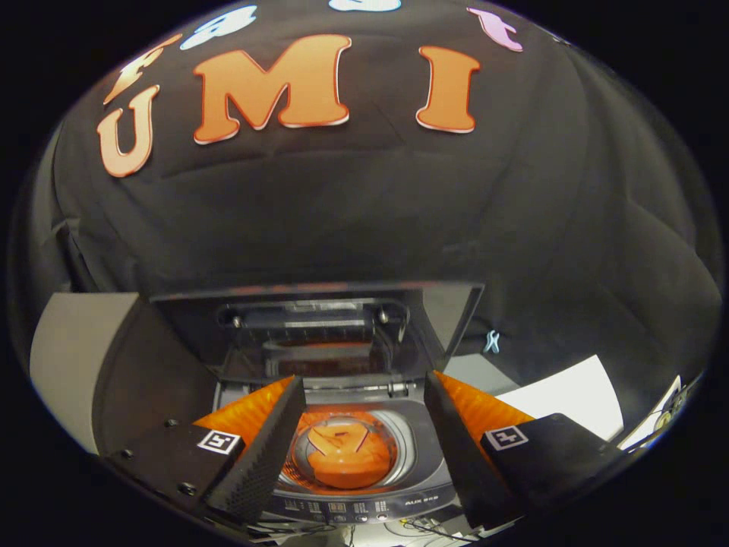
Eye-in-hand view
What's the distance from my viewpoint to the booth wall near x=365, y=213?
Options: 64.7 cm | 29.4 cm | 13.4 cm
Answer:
64.7 cm
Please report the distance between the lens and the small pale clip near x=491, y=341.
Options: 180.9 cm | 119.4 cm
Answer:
119.4 cm
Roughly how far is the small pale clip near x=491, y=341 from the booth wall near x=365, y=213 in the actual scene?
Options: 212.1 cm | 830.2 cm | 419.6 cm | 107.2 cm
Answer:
107.2 cm
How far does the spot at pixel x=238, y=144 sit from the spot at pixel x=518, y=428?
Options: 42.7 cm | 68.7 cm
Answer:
68.7 cm
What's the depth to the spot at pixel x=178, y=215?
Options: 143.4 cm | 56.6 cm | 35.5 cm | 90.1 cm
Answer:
56.6 cm
